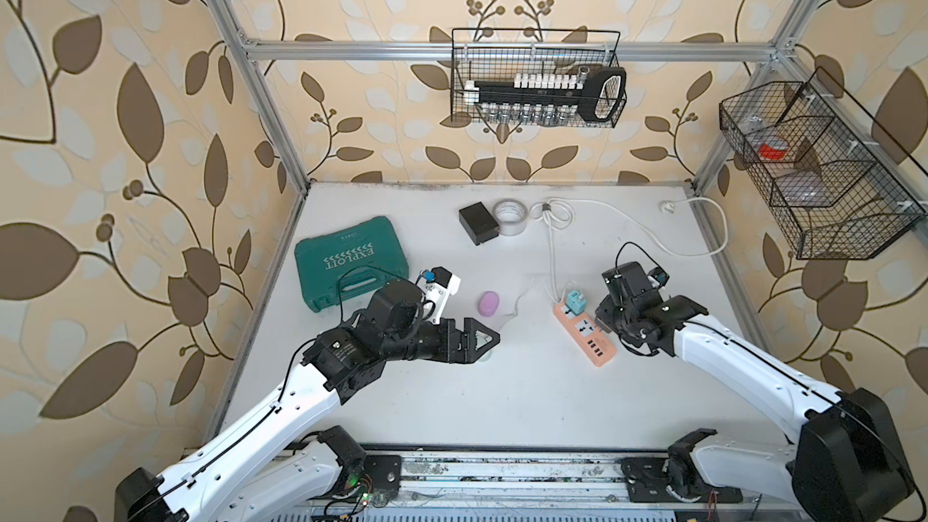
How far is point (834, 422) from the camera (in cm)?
43.7
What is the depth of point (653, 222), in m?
1.13
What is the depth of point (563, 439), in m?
0.81
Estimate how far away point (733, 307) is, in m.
0.98
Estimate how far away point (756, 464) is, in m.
0.53
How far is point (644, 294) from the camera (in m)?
0.66
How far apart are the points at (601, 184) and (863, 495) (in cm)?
92.6
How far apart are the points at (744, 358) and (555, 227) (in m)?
0.63
